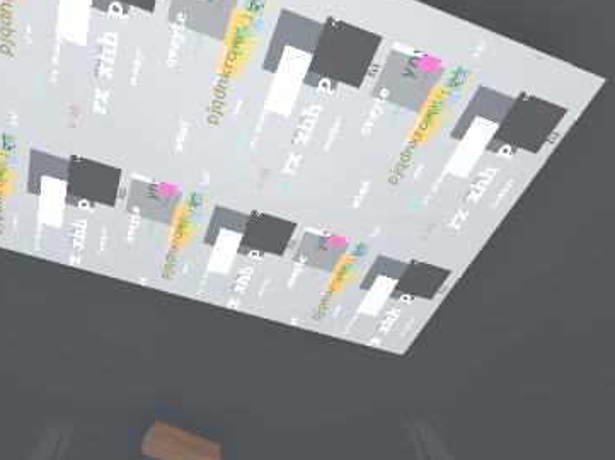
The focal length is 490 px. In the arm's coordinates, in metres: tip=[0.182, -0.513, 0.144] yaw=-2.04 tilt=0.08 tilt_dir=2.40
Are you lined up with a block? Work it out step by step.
Block: pixel (181, 448)
Where the gripper would land: (242, 214)
Offset right in the image ≈ -0.041 m
Offset up in the image ≈ -0.188 m
Image right, in the arm's axes = (cos(yaw), sin(yaw)) = (cos(-2.04), sin(-2.04)) = (-0.452, -0.892)
Image up, in the arm's axes = (-sin(yaw), cos(yaw)) = (0.892, -0.452)
Move = offset right × image right + offset up × image up = -0.041 × (-0.452, -0.892) + (-0.188) × (0.892, -0.452) = (-0.149, 0.122) m
Goal = tip + move = (0.182, -0.513) + (-0.149, 0.122) = (0.033, -0.391) m
Length of the move = √((-0.149)² + 0.122²) = 0.193 m
Lined up (within 0.02 m)? 0.193 ≥ 0.02, so no
